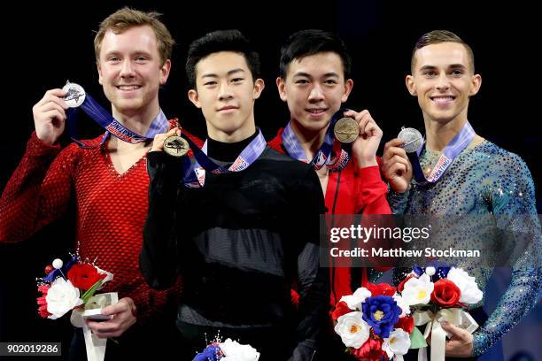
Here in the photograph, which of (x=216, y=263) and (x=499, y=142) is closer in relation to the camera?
(x=216, y=263)

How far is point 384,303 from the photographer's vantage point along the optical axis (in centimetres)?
666

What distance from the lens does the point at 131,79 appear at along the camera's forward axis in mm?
7426

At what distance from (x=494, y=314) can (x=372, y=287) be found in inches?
32.1

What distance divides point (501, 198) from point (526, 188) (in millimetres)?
138

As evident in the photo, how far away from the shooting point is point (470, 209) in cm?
742

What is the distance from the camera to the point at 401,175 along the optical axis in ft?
24.6

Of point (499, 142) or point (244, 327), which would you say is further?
point (499, 142)

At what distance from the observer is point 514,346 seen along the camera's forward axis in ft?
27.6

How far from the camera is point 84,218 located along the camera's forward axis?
7.39m

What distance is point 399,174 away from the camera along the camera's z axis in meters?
7.49

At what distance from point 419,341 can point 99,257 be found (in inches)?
60.4

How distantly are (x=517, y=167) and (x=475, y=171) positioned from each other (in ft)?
0.65

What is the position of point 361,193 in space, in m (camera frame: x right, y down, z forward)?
(0.41, 0.06, 7.25)

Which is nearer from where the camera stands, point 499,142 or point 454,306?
point 454,306

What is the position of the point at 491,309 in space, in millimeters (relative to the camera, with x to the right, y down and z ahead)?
(1066, 622, 7734)

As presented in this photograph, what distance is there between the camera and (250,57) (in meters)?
7.15

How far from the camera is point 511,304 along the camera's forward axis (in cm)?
728

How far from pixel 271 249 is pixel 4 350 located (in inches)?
80.5

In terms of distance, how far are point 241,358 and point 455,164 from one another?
1.76 metres

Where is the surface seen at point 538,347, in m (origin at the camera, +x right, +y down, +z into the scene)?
(1.40, 0.88, 8.43)
